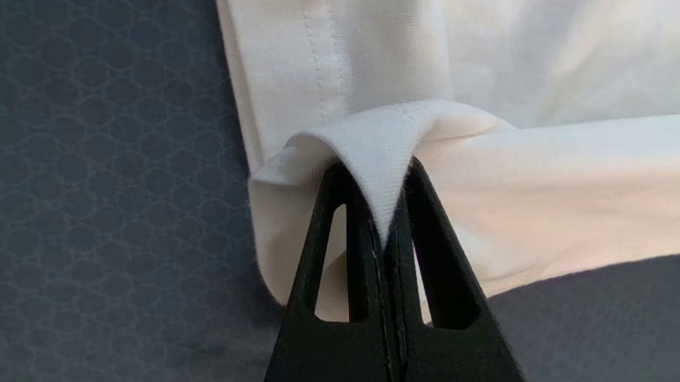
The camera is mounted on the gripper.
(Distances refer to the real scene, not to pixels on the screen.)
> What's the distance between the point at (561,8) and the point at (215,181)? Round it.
11 cm
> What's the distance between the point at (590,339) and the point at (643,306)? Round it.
3 cm
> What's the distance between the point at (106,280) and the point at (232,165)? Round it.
4 cm
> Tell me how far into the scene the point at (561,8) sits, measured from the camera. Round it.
15 cm
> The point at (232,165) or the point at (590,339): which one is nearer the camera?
the point at (232,165)
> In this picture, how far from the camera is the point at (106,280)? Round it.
13 cm
